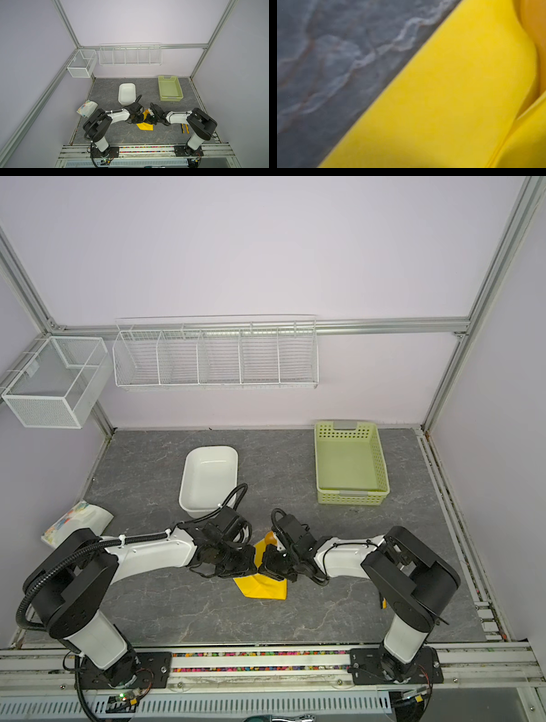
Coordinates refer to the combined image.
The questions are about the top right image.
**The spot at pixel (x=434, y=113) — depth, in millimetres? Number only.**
72

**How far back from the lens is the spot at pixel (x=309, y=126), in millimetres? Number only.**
66

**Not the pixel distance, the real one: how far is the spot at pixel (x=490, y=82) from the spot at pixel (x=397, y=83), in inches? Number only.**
1.3

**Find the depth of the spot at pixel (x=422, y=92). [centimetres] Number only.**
7.0

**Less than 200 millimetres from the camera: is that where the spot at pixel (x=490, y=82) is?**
Yep.

